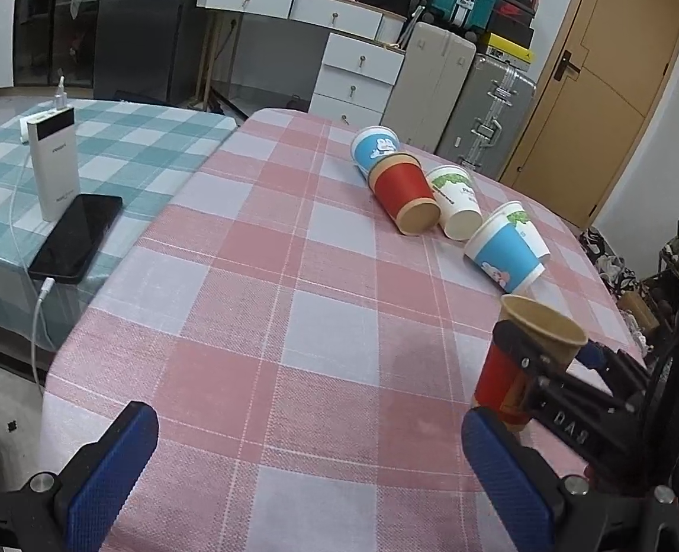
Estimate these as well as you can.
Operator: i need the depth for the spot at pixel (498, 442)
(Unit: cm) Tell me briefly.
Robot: Roughly 8.7 centimetres from the viewpoint.
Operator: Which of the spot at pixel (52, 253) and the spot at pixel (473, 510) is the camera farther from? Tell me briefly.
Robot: The spot at pixel (52, 253) sits farther back.
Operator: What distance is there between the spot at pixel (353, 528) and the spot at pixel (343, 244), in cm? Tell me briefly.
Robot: Roughly 28.2 centimetres in a straight line.
